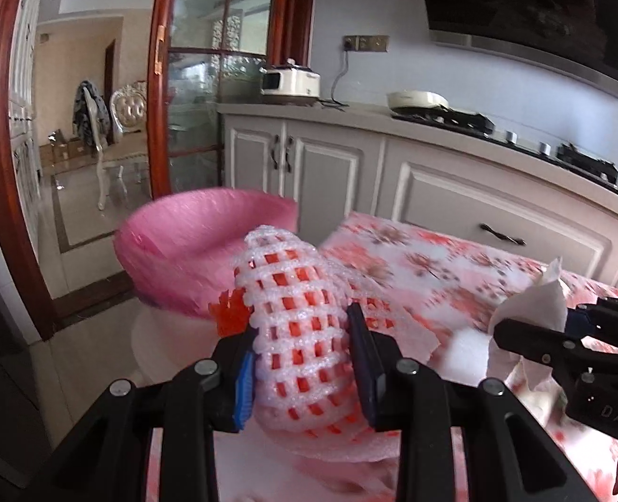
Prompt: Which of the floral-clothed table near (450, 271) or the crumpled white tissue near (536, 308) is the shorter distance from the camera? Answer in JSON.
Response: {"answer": "crumpled white tissue"}

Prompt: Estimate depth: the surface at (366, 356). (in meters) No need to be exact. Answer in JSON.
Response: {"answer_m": 0.08}

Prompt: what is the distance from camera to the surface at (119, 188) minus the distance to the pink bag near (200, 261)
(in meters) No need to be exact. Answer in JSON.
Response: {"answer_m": 2.19}

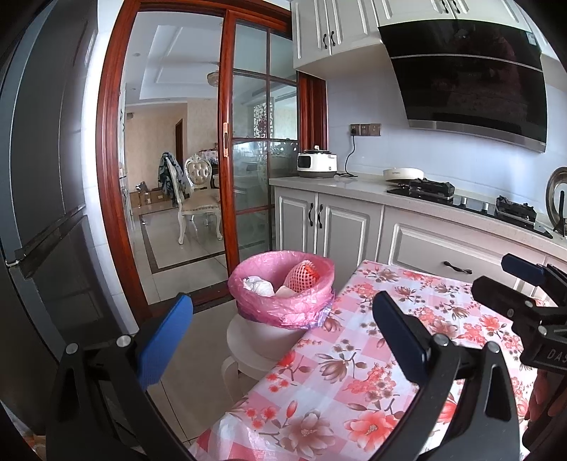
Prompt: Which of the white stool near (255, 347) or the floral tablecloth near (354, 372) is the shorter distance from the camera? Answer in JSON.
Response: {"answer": "floral tablecloth"}

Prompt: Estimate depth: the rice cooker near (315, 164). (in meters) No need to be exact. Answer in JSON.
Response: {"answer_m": 1.34}

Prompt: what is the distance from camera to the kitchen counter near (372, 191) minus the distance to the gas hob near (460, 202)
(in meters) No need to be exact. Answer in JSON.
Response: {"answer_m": 0.22}

